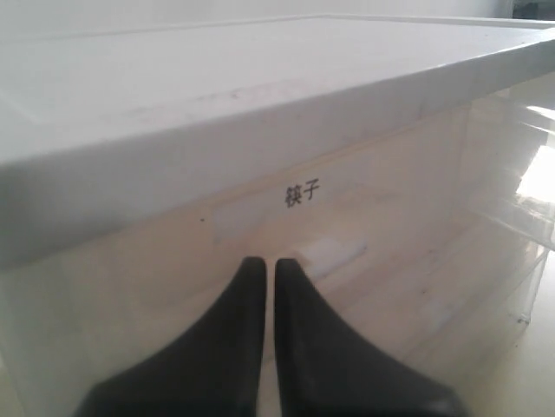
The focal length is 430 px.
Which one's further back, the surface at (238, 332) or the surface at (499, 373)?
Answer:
The surface at (499, 373).
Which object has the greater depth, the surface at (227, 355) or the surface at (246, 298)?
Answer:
The surface at (246, 298).
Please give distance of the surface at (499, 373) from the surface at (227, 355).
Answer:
30.4 centimeters.
